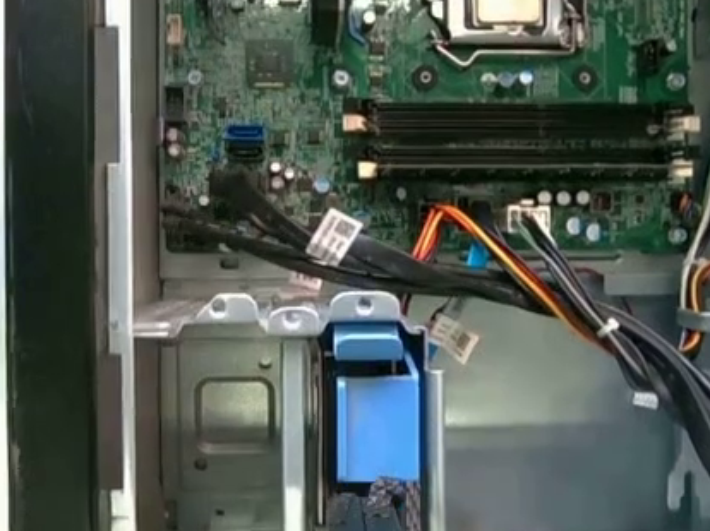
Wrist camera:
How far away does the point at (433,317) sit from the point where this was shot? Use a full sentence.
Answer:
The point at (433,317) appears at a camera distance of 276 mm.
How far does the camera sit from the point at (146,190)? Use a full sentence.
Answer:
The estimated depth of the point at (146,190) from the camera is 277 mm.
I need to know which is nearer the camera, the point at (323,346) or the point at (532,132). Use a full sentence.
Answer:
Out of the point at (323,346) and the point at (532,132), closest to the camera is the point at (323,346).
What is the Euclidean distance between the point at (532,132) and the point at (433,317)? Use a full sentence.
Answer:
The 3D distance between the point at (532,132) and the point at (433,317) comes to 101 mm.
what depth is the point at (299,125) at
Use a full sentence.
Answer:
In camera coordinates, the point at (299,125) has a depth of 309 mm.
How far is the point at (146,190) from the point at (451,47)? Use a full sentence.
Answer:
A string stretched from the point at (146,190) to the point at (451,47) would measure 153 mm.
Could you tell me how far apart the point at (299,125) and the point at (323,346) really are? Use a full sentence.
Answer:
The distance from the point at (299,125) to the point at (323,346) is 158 mm.
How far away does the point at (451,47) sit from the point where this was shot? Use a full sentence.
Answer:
The estimated depth of the point at (451,47) from the camera is 314 mm.
